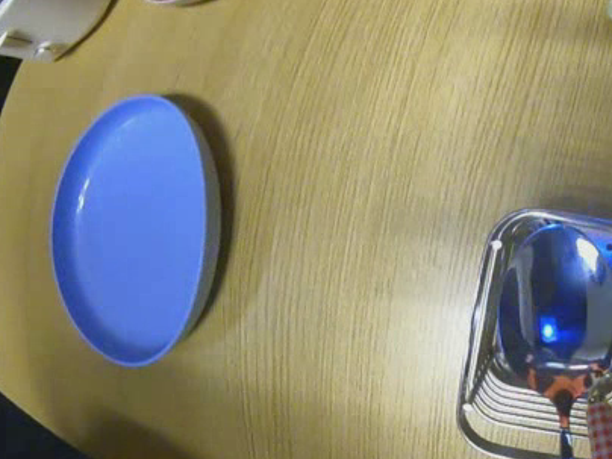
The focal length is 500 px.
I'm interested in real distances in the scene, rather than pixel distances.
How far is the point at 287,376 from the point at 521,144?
0.221 metres

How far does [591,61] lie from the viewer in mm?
228

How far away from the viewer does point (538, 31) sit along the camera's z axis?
244 millimetres

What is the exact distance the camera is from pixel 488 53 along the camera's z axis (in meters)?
0.258

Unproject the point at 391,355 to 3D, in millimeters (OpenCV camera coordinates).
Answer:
(49, 84, 284)

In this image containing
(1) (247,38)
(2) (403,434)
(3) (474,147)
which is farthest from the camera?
(1) (247,38)

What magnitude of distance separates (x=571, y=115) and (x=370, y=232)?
13.5cm

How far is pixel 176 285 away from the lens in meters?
0.361

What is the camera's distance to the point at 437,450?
271 mm

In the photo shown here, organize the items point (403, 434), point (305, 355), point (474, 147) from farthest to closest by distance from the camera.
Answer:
point (305, 355) > point (403, 434) > point (474, 147)

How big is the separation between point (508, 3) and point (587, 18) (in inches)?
1.88

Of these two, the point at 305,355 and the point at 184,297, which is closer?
the point at 305,355

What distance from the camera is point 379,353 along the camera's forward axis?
288 millimetres

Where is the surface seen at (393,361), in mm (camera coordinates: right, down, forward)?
(49, 89, 284)

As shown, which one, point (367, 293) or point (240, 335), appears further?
point (240, 335)

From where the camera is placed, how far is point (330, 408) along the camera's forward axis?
308mm

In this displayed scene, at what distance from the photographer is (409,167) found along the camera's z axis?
0.278 metres

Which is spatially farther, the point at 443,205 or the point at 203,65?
the point at 203,65

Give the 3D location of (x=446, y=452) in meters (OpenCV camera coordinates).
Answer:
(0.076, 0.155, 0.268)

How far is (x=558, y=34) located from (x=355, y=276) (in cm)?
19.8

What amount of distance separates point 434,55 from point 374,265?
0.145m

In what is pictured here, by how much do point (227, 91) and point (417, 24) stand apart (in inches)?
5.59

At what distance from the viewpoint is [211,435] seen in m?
0.369
